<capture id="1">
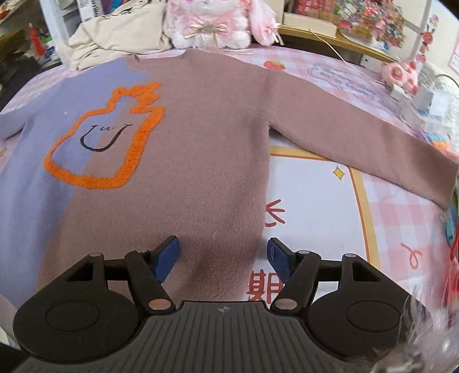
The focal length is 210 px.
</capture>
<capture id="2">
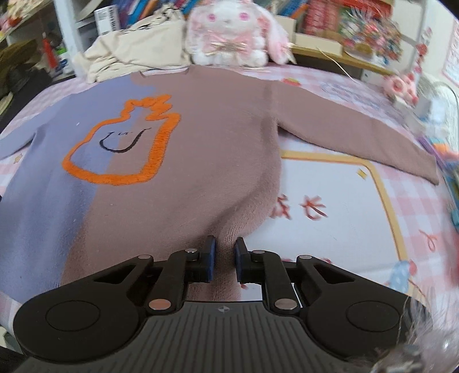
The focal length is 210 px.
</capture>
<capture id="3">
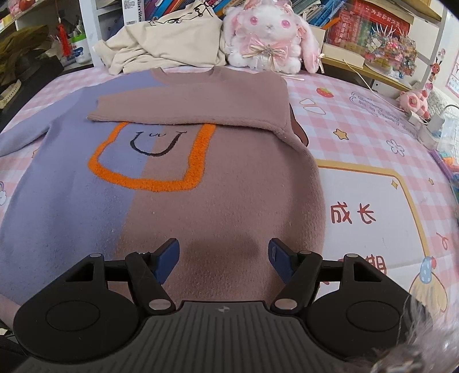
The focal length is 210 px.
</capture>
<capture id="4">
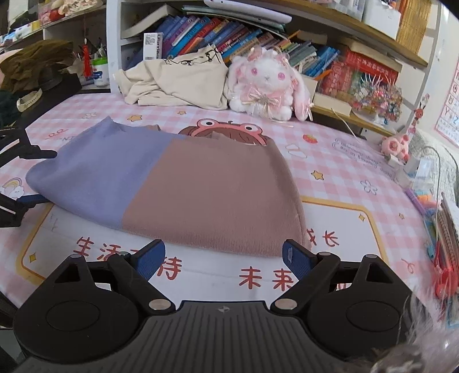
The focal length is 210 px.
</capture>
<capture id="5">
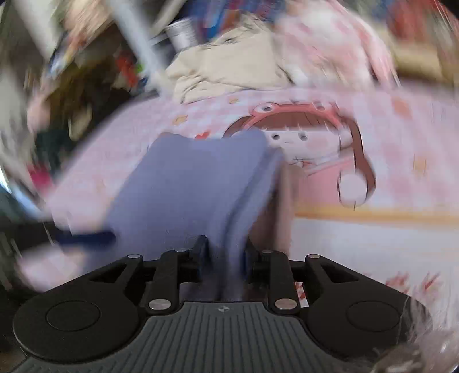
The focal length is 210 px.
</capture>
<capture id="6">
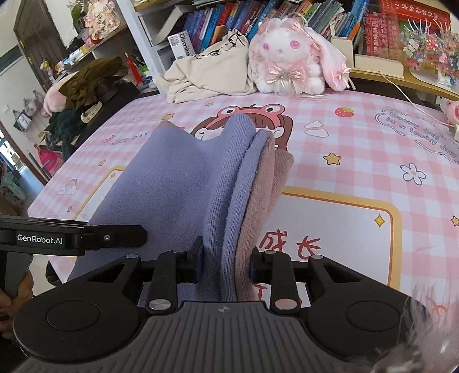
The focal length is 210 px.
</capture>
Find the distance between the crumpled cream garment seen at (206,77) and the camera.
The crumpled cream garment seen at (206,77) lies at roughly 50.0 centimetres from the camera.
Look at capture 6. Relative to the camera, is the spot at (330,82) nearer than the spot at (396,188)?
No
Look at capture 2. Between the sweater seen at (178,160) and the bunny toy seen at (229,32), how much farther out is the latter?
The depth of the bunny toy seen at (229,32) exceeds that of the sweater seen at (178,160) by 12.8 centimetres.
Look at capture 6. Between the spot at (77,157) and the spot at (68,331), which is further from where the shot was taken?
In terms of distance to the camera, between the spot at (68,331) and the spot at (77,157) the larger belongs to the spot at (77,157).
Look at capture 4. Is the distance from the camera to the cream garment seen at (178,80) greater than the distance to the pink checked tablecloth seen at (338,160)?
Yes
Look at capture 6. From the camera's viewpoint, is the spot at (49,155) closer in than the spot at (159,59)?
No
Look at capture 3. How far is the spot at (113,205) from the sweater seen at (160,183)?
Going straight from the spot at (113,205) to the sweater seen at (160,183) covers 5.3 centimetres.
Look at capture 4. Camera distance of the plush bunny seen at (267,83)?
From the lens, the plush bunny seen at (267,83) is about 42.9 centimetres away.
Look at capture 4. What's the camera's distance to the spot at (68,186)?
The distance from the camera to the spot at (68,186) is 24.4 centimetres.
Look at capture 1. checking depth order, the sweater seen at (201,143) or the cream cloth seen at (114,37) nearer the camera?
Of the two, the sweater seen at (201,143) and the cream cloth seen at (114,37), the one nearest the camera is the sweater.
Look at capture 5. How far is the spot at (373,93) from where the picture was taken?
The spot at (373,93) has a depth from the camera of 26.8 centimetres.
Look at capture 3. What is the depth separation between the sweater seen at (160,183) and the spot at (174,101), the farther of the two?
The depth of the spot at (174,101) minus the depth of the sweater seen at (160,183) comes out to 8.1 centimetres.
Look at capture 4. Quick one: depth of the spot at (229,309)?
The spot at (229,309) has a depth from the camera of 5.5 centimetres.
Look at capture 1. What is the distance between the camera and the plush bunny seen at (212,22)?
The depth at the plush bunny seen at (212,22) is 29.5 centimetres.
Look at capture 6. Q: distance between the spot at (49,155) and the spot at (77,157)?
The actual distance between the spot at (49,155) and the spot at (77,157) is close to 151.3 centimetres.
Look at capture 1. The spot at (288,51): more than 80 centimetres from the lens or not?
No
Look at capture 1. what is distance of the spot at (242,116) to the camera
The z-distance from the camera to the spot at (242,116) is 22.5 centimetres.
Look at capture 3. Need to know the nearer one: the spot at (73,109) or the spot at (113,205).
Between the spot at (73,109) and the spot at (113,205), the one that comes first in depth is the spot at (113,205).
